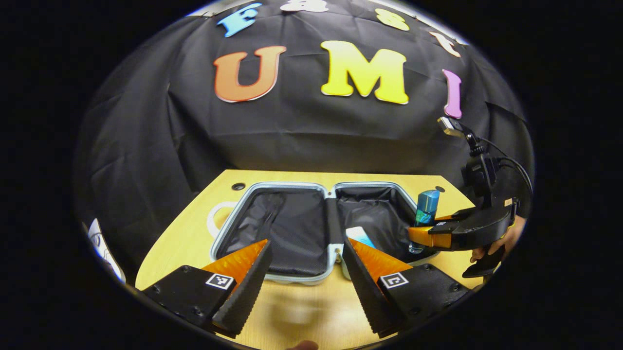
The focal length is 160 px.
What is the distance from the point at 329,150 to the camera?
57.1 centimetres

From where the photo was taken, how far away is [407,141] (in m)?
0.52

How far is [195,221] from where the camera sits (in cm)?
31.6

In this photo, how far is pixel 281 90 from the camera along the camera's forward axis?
0.47 m

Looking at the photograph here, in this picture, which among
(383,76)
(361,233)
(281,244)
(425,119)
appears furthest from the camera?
(425,119)

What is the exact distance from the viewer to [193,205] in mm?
373

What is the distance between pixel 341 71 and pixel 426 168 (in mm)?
603

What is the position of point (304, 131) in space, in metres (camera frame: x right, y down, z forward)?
(-0.019, -0.187, 0.536)

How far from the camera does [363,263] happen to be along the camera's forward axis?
0.304ft

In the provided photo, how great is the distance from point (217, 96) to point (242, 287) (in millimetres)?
693

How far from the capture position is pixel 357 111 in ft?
1.59

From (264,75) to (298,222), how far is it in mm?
570

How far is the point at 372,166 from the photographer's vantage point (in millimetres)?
602

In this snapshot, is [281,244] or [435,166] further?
[435,166]

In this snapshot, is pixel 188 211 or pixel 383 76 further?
pixel 383 76

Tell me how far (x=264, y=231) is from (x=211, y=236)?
0.457 feet

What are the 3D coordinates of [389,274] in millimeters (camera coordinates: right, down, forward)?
(50, 70, 72)

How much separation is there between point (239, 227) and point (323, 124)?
17.73 inches

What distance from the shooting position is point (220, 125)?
525mm

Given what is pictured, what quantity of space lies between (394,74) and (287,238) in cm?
68.8

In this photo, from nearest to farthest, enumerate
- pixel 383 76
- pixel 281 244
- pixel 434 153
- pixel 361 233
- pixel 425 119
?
pixel 281 244, pixel 361 233, pixel 383 76, pixel 425 119, pixel 434 153

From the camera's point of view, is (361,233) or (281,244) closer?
(281,244)

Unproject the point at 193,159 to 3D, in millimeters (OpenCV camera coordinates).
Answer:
(-567, -103, 598)
